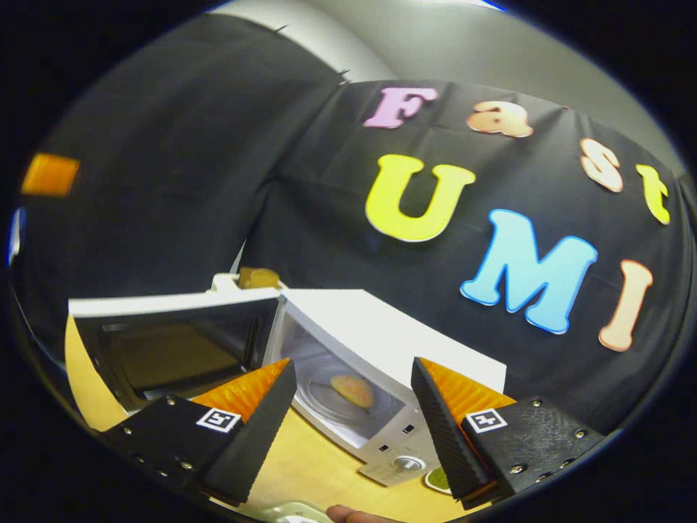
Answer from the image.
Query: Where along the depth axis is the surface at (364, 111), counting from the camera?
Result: 76.9 cm
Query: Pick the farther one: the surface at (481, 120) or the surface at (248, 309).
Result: The surface at (481, 120)
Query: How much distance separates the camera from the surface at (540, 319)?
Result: 38.4 cm
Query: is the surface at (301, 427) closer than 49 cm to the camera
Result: Yes
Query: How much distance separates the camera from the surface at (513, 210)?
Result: 46.1 cm
